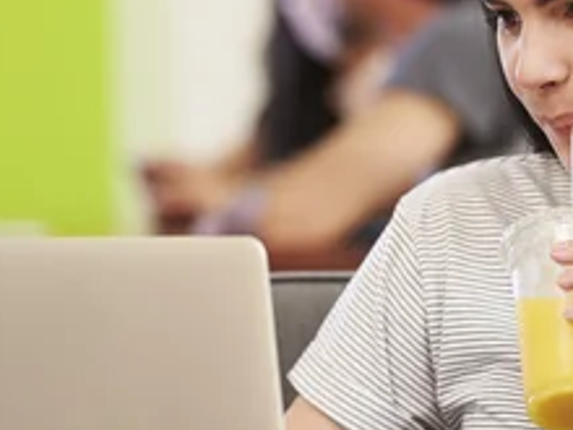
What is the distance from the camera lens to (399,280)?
3.00m

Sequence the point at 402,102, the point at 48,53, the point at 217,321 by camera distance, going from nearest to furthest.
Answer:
the point at 217,321
the point at 402,102
the point at 48,53

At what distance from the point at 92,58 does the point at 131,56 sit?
0.09 meters

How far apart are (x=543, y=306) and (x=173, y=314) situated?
0.90 ft

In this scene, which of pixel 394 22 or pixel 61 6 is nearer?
pixel 394 22

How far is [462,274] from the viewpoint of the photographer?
296cm

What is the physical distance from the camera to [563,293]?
2.52 meters

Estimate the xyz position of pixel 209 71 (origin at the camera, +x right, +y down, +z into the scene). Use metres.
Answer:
(-0.17, -0.32, 8.78)

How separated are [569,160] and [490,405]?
0.76 feet

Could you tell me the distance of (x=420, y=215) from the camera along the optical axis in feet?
9.98

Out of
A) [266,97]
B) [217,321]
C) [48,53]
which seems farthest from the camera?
[48,53]

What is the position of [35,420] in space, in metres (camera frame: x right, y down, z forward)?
(-0.17, 0.14, 2.55)

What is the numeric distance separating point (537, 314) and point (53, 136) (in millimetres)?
6093

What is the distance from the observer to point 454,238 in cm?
300

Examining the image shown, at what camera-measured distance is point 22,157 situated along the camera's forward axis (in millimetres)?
8551

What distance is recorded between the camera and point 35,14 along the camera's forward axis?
8566 millimetres

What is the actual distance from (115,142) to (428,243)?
5.73 m

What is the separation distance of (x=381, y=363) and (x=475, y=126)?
256cm

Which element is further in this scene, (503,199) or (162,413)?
(503,199)

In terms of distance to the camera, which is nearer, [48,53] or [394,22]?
[394,22]

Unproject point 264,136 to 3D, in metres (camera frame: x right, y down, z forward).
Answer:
(-0.04, -0.14, 6.80)

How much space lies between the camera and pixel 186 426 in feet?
7.95

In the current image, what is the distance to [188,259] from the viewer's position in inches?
93.7
